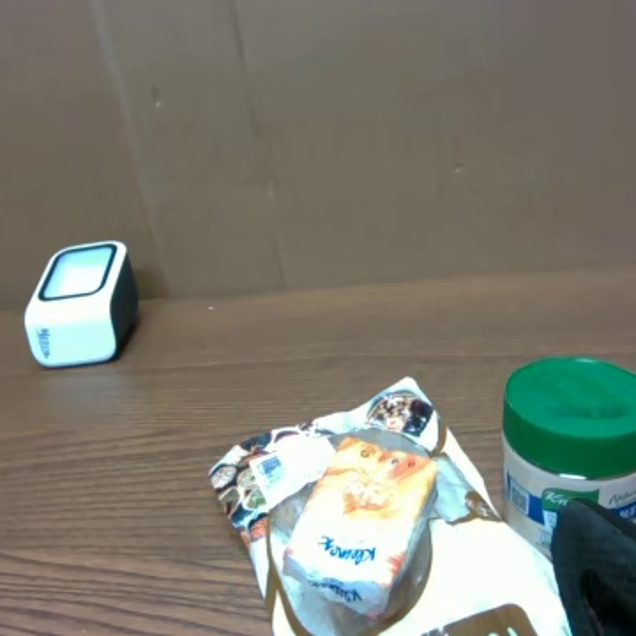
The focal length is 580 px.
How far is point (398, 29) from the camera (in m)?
0.509
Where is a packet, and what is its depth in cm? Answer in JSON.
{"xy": [465, 580], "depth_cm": 25.0}
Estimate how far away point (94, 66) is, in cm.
58.7
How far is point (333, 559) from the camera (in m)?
0.246
